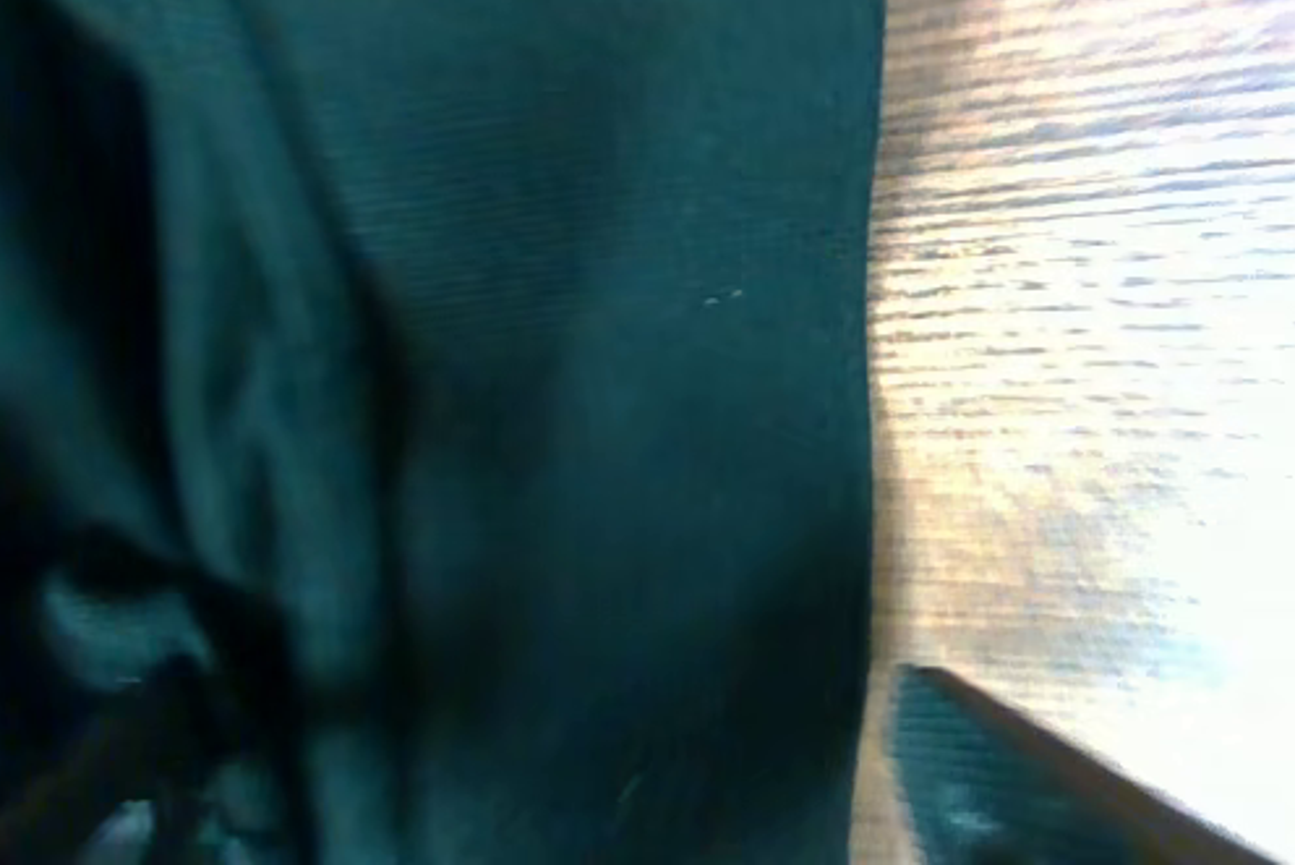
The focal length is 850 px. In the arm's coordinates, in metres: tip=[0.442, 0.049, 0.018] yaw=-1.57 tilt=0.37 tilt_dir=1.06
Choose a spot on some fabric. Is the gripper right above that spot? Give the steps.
Fabric: pixel (304, 241)
Where the gripper would land: (615, 615)
Error right in the picture ~ -0.045 m
Error up in the picture ~ 0.048 m
Picture right, in the arm's axes = (cos(yaw), sin(yaw)) = (cos(-1.57), sin(-1.57)) = (0.001, -1.000)
Picture up, in the arm's axes = (-sin(yaw), cos(yaw)) = (1.000, 0.001)
Move = error right * picture right + error up * picture up = -0.045 * (0.001, -1.000) + 0.048 * (1.000, 0.001) = (0.048, 0.045) m
Goal = tip + move = (0.442, 0.049) + (0.048, 0.045) = (0.490, 0.094) m
Distance to move = sqrt(0.048**2 + 0.045**2) = 0.066 m
Lined up (within 0.02 m)? 0.066 >= 0.02, so no
